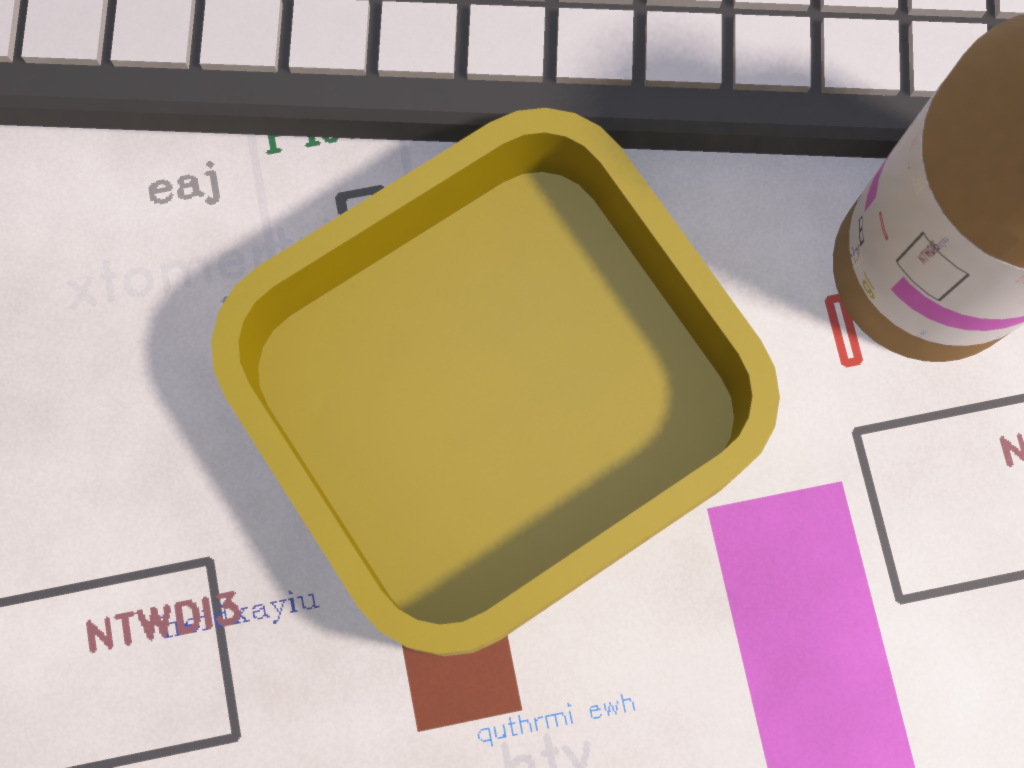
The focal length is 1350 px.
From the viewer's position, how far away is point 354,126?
0.293 metres

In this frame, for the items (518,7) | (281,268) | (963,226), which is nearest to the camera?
(963,226)

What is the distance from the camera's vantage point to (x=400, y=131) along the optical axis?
29.5 cm

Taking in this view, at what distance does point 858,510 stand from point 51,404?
0.173 meters

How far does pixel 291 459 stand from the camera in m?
0.261

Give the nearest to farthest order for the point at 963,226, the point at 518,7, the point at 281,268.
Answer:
the point at 963,226 < the point at 281,268 < the point at 518,7

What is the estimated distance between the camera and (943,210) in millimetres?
230

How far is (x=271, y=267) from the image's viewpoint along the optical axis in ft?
0.883

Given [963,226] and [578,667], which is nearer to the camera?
[963,226]

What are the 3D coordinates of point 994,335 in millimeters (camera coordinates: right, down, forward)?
(97, -10, 270)

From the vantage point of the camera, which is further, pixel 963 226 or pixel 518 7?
pixel 518 7

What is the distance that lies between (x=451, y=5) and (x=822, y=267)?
0.099 metres

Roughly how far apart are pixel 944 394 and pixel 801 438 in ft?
0.107

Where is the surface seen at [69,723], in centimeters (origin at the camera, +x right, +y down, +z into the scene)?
(-9.0, 6.9, 27.4)

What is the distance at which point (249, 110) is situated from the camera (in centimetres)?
28.9

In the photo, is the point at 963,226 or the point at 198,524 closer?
the point at 963,226

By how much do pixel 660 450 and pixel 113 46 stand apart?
0.145 m

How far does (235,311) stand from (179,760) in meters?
0.091

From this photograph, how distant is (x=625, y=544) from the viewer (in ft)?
0.846

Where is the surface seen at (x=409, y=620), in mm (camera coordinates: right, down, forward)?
(-19, 45, 254)

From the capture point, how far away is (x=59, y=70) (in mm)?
290

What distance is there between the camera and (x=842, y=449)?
0.942 feet

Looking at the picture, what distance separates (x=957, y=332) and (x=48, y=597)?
19.3cm
